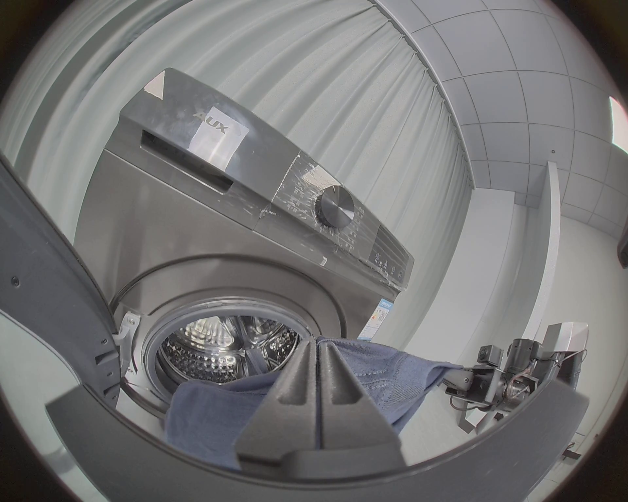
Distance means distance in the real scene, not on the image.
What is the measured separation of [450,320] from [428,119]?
234.0cm

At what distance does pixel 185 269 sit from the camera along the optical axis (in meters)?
0.178

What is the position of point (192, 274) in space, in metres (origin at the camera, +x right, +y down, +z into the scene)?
(-0.150, 0.029, 0.183)

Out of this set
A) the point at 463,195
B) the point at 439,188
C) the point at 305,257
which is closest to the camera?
the point at 305,257

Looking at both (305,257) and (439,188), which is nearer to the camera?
(305,257)

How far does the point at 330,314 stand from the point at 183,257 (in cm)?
25.6

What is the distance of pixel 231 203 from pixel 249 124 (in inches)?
3.80

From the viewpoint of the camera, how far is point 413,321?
1.853 meters

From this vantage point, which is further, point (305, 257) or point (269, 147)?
point (305, 257)

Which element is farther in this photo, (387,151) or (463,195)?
(463,195)

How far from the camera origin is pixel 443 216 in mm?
1586

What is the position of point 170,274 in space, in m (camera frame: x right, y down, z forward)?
(-0.175, 0.030, 0.170)

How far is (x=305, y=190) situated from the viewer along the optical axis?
8.31 inches

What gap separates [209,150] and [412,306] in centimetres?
211.8

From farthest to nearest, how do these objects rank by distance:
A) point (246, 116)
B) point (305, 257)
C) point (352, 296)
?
1. point (352, 296)
2. point (305, 257)
3. point (246, 116)

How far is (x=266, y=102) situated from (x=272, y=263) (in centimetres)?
77.9

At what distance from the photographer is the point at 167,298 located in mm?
175

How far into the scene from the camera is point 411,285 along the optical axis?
154.9cm

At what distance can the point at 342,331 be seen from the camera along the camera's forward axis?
0.335m

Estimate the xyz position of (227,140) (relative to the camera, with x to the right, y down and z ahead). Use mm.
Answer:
(-93, -119, 152)

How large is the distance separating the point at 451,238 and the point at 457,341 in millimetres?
1339

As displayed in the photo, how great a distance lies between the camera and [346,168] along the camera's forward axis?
0.862 m

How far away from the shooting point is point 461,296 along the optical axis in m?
1.763
